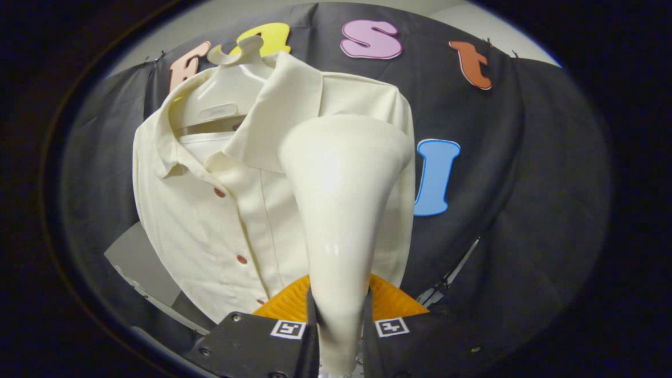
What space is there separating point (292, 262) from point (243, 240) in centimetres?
5.9

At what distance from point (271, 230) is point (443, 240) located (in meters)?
0.689

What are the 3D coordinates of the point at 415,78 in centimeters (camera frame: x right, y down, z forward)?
(22.6, -37.8, 41.9)

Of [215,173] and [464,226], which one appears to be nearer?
[215,173]

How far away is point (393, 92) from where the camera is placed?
0.166 meters

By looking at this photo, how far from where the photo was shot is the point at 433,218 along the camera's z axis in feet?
2.060

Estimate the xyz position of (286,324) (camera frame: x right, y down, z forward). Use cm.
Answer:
(-2.3, 6.8, 5.9)

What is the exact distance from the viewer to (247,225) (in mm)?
175

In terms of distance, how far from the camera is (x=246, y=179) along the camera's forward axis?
0.538 feet

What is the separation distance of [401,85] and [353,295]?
0.566 metres

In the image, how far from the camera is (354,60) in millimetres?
407

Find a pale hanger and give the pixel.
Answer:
(230, 82)

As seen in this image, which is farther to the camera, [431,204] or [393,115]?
[431,204]

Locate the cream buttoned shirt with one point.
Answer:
(213, 214)

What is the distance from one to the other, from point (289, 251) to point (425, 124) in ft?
1.750

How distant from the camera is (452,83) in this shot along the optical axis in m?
0.411

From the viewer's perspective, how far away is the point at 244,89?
0.146 metres

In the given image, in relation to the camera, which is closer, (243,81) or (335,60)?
(243,81)

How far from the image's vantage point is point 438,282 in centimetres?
92.8
